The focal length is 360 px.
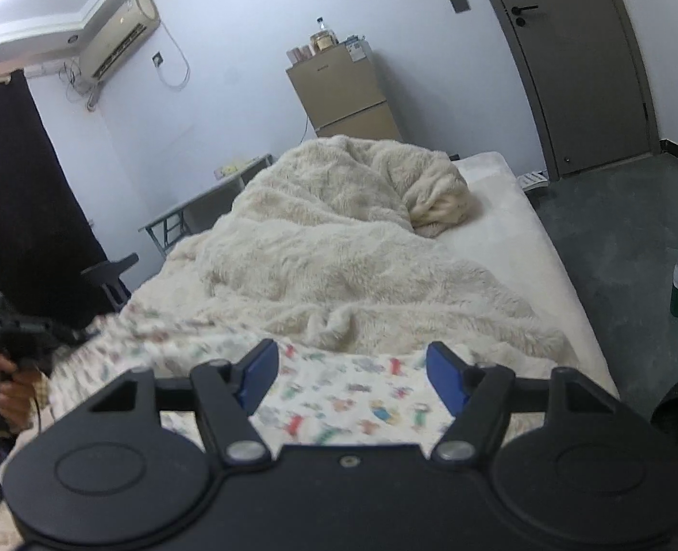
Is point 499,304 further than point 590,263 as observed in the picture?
No

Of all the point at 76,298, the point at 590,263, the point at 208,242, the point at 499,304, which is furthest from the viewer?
the point at 76,298

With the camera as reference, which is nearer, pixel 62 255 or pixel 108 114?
pixel 62 255

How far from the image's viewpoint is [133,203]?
261.0cm

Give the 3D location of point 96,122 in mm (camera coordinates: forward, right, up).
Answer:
(2365, -2122, 1302)

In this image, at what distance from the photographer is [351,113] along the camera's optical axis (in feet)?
5.112

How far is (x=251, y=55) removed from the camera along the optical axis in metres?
1.897

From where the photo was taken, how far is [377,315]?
36.4cm

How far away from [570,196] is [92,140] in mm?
3473

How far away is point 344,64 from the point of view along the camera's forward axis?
56.46 inches

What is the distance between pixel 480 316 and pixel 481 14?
1.963m

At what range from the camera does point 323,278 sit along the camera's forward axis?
419 mm

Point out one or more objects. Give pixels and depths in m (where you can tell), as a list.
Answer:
- garment (354, 402)
- fluffy blanket (340, 248): 0.436 m

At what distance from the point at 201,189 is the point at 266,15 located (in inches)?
52.82

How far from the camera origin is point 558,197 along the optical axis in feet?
5.383

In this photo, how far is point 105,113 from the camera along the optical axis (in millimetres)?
2376

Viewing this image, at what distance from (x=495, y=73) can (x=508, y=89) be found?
117 mm

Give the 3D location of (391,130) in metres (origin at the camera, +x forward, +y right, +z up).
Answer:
(1.563, 0.243, 0.679)
